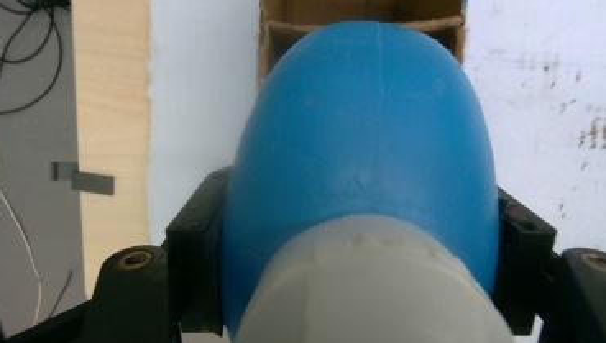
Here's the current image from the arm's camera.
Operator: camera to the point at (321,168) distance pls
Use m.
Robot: Around 0.067 meters
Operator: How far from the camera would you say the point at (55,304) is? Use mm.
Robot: Around 1043 millimeters
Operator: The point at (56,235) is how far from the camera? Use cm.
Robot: Around 99.9 centimeters
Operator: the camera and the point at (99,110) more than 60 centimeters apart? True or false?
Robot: False
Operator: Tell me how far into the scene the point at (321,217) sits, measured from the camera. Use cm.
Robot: Around 6.5 centimeters
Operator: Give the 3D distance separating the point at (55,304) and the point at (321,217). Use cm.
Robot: Around 127.9 centimeters
